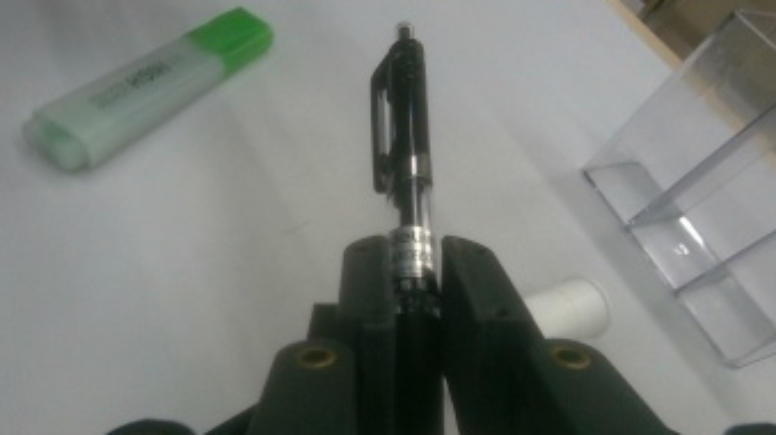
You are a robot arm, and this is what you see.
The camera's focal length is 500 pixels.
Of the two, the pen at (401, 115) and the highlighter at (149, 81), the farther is the highlighter.
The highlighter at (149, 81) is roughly 0.025 metres across.
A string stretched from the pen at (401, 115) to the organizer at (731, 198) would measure 0.184 metres.
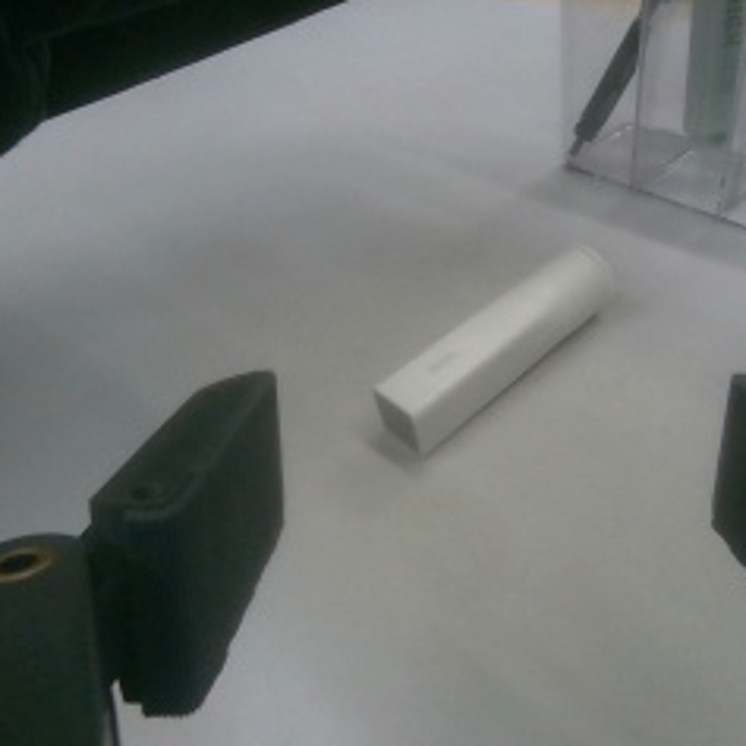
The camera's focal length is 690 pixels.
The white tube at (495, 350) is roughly 0.025 metres across.
